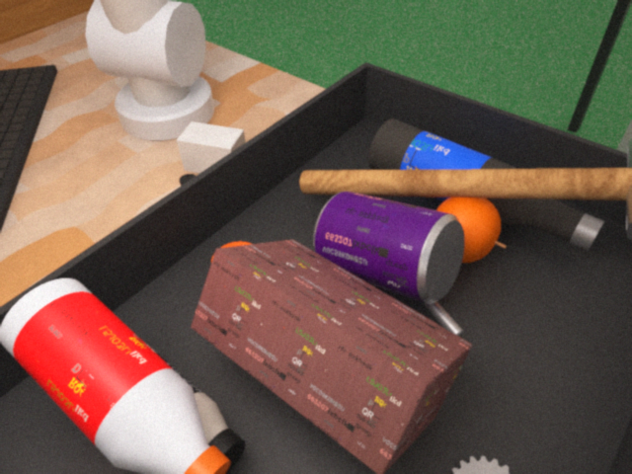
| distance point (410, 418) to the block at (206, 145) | 37.8cm |
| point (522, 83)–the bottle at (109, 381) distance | 240.5cm |
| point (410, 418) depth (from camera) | 28.8cm |
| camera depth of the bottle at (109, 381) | 29.4cm |
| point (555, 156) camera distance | 52.0cm |
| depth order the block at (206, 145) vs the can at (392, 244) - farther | the block |
